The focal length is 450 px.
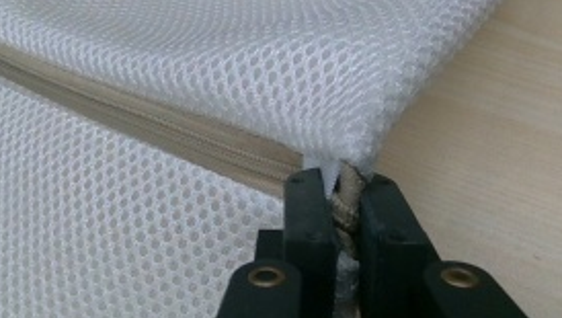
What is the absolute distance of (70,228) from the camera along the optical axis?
13.6 centimetres

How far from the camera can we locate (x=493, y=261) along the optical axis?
14.7cm

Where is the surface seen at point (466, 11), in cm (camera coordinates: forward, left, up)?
(13.3, -5.6, 4.4)

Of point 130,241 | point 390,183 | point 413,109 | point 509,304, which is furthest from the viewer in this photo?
point 413,109

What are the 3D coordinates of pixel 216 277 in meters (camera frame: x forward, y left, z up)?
(0.109, 0.016, -0.029)

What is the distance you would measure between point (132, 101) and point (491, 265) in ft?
0.446

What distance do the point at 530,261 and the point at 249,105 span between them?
0.352 feet

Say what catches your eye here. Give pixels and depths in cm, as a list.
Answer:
- zipper (349, 187): 9.6 cm

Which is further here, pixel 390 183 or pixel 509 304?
pixel 390 183

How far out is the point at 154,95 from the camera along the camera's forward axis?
0.144 m

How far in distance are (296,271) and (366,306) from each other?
0.061ft

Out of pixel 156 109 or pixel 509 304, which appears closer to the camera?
pixel 509 304

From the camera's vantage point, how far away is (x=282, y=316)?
0.196 feet

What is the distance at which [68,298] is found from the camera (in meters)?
0.126

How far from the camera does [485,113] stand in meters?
0.177

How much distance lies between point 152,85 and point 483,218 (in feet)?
0.396

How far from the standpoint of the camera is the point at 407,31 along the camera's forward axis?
0.387 ft

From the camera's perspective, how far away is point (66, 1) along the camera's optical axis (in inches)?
7.77
